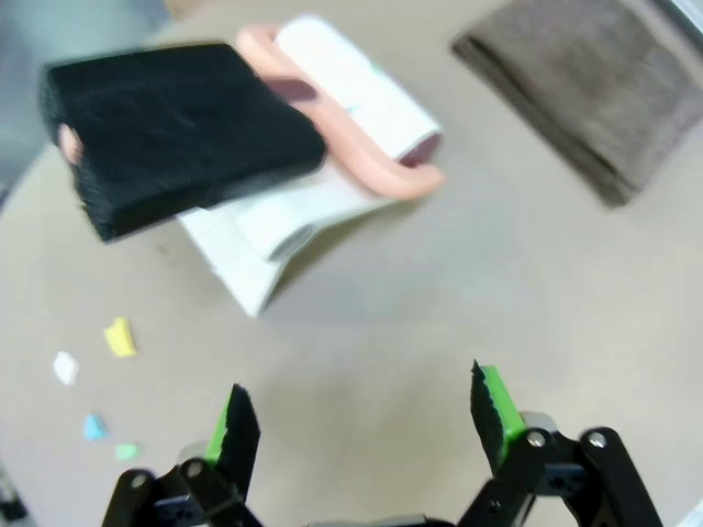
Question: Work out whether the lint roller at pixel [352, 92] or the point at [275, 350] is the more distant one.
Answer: The point at [275, 350] is further away.

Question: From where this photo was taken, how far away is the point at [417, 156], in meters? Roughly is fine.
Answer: Somewhere near 0.18 meters.

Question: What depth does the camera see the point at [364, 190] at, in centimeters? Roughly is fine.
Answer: Close to 17 centimeters.

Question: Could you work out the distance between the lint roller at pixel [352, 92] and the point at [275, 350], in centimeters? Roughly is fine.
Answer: Estimated: 15 centimeters.

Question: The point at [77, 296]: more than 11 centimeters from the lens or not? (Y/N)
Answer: Y

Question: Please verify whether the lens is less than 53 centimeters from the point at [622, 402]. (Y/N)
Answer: Y

